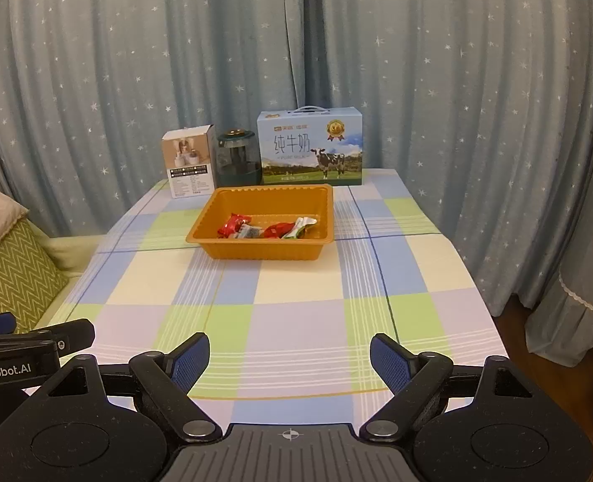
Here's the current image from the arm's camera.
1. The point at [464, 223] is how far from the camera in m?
Approximately 1.231 metres
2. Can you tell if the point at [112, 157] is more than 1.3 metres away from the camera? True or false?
False
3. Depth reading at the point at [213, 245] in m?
Approximately 0.574 metres
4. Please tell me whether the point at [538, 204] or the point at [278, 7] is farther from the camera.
The point at [538, 204]
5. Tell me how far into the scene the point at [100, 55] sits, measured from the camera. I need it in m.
Approximately 0.804 metres
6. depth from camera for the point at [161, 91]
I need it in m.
Approximately 0.902 metres
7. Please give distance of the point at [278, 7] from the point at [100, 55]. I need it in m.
Approximately 0.642 metres
